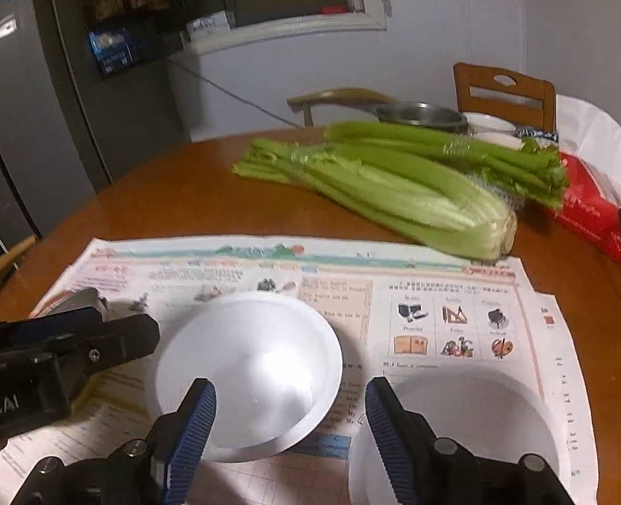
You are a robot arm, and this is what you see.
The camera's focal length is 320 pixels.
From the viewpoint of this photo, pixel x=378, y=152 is 34 cm away.
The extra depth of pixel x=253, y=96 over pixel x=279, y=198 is 86 cm.
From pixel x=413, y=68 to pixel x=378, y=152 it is 106 cm.
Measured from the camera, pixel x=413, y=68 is 111 cm away.
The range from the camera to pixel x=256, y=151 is 47 cm.
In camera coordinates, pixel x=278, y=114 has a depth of 132 cm.
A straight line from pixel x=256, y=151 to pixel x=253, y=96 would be 98 cm long.
